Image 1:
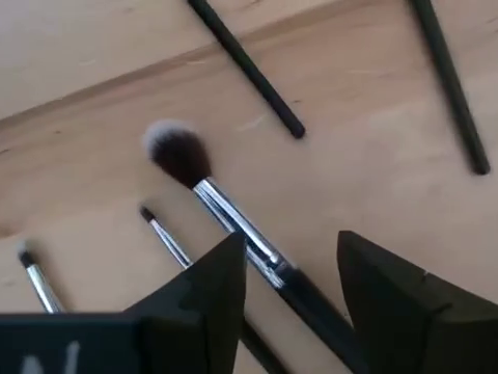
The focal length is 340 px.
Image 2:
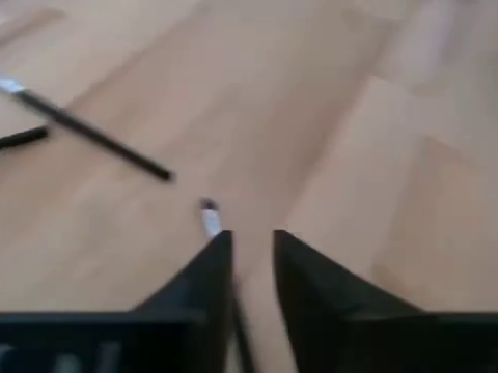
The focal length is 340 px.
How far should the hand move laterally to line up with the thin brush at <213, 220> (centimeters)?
Left 1.6 cm
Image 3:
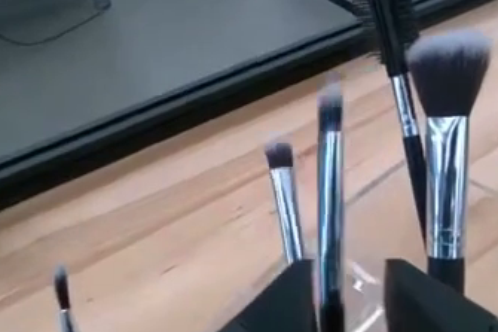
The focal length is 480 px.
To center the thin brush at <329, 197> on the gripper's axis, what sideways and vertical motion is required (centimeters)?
Left 0.5 cm, then up 1.1 cm
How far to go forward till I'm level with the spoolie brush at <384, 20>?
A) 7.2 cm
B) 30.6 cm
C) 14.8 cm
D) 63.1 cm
A
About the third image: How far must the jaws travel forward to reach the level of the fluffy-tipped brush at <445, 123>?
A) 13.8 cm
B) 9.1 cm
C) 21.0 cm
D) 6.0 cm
D
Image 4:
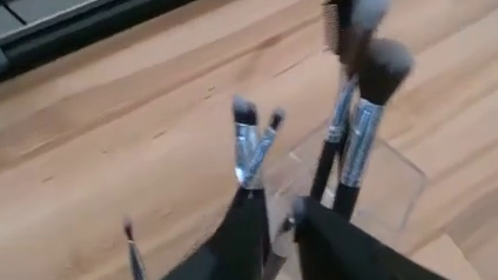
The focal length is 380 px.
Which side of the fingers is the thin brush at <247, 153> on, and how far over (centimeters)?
Left 1.0 cm
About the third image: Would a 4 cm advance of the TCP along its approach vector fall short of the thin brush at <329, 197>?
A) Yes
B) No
B
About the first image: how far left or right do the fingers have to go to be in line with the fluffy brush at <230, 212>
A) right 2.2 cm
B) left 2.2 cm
B
